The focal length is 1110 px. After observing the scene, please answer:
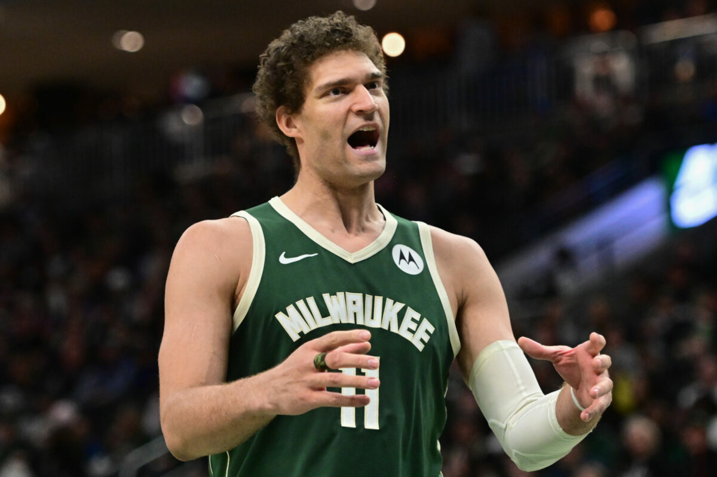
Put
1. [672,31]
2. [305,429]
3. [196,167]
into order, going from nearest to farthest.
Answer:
[305,429], [672,31], [196,167]

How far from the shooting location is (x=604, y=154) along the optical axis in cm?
1435

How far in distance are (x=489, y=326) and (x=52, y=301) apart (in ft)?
45.1

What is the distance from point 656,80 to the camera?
1493 cm

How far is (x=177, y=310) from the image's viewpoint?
3490mm

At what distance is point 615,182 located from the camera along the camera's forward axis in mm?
14484

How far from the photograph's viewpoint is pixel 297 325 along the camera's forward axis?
3.56 metres

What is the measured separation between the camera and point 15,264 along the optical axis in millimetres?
17844

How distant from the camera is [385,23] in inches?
785

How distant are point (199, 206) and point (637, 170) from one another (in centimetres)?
651

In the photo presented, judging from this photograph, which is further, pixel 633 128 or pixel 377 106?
pixel 633 128

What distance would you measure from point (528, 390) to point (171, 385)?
124 cm

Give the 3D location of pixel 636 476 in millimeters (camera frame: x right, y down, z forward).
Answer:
(2276, 1951, 9047)

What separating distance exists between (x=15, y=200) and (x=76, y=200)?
1.18 metres

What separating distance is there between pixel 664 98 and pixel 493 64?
2.91m

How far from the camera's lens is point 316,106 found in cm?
388

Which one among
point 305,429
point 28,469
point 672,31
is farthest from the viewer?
point 672,31

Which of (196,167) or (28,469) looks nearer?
(28,469)

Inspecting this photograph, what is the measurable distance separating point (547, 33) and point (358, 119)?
14274 mm

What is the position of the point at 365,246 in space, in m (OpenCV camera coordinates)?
(0.02, 0.03, 3.87)

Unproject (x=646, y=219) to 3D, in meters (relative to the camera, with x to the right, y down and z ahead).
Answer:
(3.75, -0.24, 14.38)

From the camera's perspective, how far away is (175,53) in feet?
70.3

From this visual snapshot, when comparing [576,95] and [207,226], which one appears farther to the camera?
[576,95]
